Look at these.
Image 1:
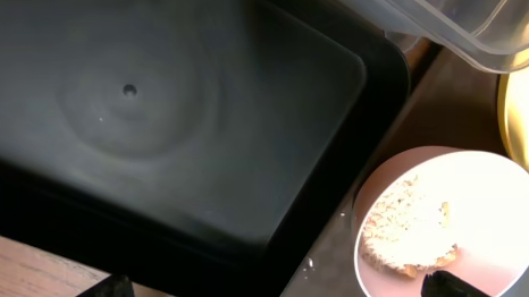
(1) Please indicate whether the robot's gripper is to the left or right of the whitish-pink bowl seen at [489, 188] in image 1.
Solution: Left.
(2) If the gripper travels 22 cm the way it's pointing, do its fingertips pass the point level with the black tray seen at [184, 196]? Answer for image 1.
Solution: Yes.
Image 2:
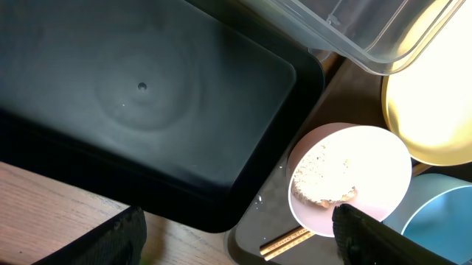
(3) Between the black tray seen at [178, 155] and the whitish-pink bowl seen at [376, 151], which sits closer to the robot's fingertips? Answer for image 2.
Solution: The black tray.
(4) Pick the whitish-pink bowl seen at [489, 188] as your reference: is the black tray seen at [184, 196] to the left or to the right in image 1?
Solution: Left.
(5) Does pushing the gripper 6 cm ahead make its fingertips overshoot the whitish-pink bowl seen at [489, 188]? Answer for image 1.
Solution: No.
